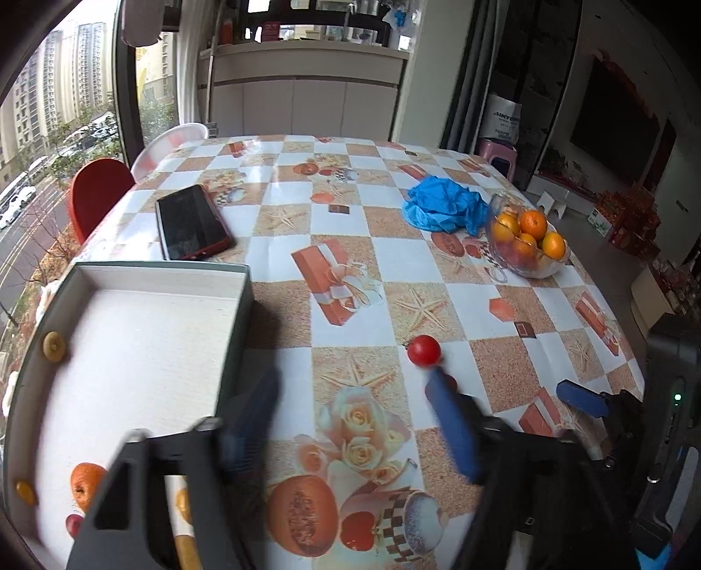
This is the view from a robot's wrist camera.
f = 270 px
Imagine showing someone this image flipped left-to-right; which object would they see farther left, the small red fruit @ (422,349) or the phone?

The small red fruit

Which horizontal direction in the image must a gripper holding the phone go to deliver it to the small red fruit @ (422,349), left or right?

Right

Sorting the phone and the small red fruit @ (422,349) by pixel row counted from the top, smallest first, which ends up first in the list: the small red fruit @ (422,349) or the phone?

The phone

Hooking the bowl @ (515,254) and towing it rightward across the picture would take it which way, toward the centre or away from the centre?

Away from the centre

